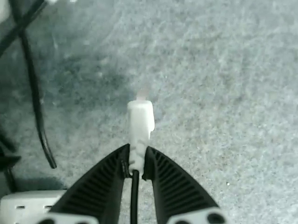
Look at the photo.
Is it the case that the grey carpet @ (223, 70) lies farther from the camera than the white plug @ (140, 119)? -> Yes
How far back from the lens is the spot at (126, 116)? (in inches) -> 6.3
The white plug @ (140, 119) and the grey carpet @ (223, 70): distance? (in inches) -> 2.9
the depth at the spot at (55, 58)? (in inches) -> 5.9
Estimate the distance from the camera to the spot at (168, 84). (in inches) -> 6.1
how far away is the spot at (239, 45) from the camera in this shot
(in inches) -> 5.9
